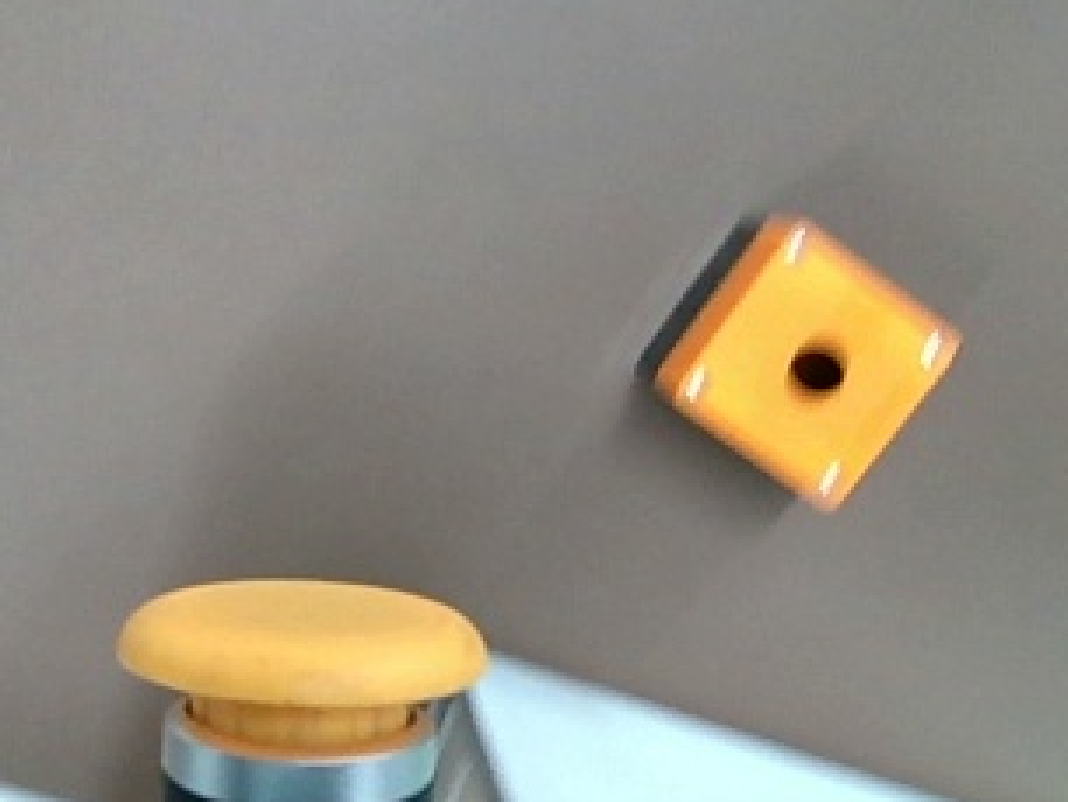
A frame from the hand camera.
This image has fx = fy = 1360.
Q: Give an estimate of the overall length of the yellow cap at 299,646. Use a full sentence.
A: From one end to the other, the yellow cap at 299,646 is roughly 3.7 cm.
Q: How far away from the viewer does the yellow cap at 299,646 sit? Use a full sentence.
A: The camera sees the yellow cap at 299,646 at a depth of 14.0 cm.
